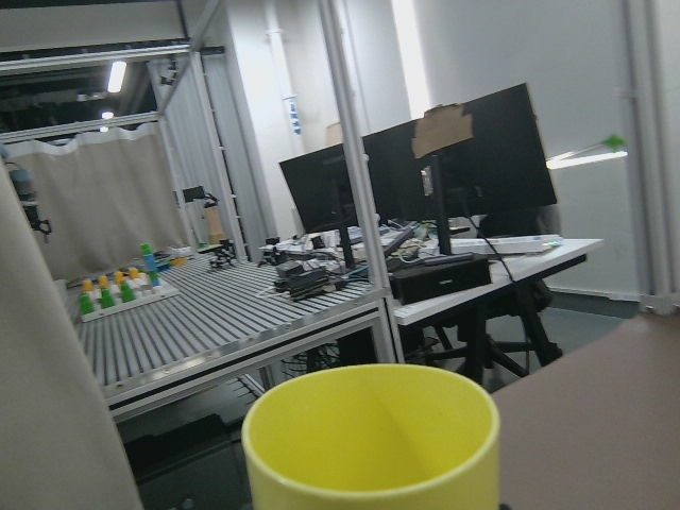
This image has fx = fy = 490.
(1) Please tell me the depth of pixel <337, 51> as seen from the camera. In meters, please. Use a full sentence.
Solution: Pixel <337, 51> has a depth from the camera of 1.026 metres.
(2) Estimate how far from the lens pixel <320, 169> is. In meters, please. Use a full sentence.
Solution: The z-distance from the camera to pixel <320, 169> is 1.833 metres.
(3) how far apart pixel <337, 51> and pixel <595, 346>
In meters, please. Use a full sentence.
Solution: The distance from pixel <337, 51> to pixel <595, 346> is 0.774 metres.
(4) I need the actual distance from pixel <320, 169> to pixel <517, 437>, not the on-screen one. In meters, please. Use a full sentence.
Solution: The distance of pixel <320, 169> from pixel <517, 437> is about 1.524 metres.
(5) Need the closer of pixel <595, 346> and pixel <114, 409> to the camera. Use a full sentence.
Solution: Of pixel <595, 346> and pixel <114, 409>, the camera is closer to pixel <595, 346>.
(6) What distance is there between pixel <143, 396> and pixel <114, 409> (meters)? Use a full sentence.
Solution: Pixel <114, 409> lies at a distance from pixel <143, 396> of about 0.053 metres.
